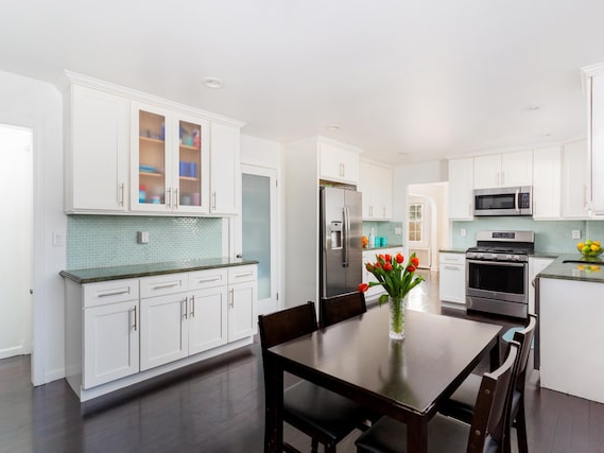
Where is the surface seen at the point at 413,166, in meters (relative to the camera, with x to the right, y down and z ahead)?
(2.06, -1.12, 6.02)

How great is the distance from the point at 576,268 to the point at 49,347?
459 cm

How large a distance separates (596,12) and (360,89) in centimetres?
149

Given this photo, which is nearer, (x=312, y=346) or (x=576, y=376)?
(x=312, y=346)

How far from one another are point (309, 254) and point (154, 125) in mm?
2327

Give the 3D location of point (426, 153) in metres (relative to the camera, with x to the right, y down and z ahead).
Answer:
(1.97, -1.16, 5.16)

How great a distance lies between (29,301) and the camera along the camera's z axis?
3198 millimetres

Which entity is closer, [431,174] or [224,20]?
[224,20]

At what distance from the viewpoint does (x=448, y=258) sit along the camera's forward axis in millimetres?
5074

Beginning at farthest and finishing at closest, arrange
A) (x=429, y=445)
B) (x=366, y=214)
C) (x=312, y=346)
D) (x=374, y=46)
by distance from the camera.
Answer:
(x=366, y=214) > (x=374, y=46) > (x=312, y=346) > (x=429, y=445)

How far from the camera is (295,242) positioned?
4.46 m

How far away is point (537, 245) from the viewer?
4845mm

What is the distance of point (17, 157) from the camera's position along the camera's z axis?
124 inches

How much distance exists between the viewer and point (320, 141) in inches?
167

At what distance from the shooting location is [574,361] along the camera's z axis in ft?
8.12

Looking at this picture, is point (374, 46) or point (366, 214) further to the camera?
point (366, 214)

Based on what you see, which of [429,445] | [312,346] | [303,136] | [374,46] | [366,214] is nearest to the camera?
[429,445]

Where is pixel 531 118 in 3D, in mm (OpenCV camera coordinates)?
(2447, -1156, 3476)

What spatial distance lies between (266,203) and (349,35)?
2.66 metres

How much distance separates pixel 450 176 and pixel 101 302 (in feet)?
16.8

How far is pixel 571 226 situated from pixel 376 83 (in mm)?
3898

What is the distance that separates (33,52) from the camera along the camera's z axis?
7.19ft

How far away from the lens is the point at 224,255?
12.7 ft
